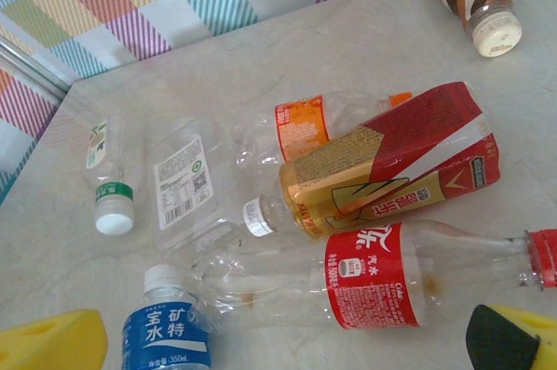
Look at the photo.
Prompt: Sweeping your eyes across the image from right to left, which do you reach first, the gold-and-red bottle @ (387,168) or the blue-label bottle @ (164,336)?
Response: the gold-and-red bottle

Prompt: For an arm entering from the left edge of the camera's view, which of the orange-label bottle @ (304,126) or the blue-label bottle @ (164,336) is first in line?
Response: the blue-label bottle

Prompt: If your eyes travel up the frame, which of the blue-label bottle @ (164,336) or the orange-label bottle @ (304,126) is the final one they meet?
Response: the orange-label bottle

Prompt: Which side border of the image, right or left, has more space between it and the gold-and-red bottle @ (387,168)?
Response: left

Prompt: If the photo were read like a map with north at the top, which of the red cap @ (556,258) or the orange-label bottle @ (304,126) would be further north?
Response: the orange-label bottle

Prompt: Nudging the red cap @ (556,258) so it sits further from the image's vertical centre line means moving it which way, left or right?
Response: right

